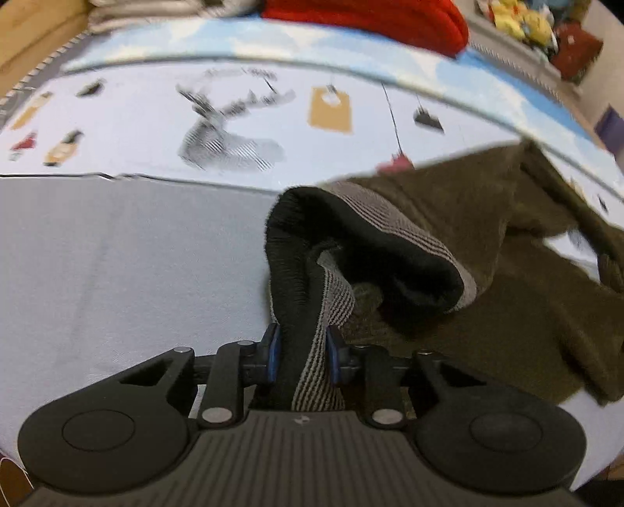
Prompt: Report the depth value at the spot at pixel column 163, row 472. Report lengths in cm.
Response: 3.9 cm

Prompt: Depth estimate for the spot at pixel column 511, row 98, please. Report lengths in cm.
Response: 58.4 cm

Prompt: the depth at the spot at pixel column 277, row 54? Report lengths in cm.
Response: 44.5 cm

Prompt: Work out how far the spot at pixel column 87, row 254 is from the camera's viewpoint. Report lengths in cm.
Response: 23.1 cm

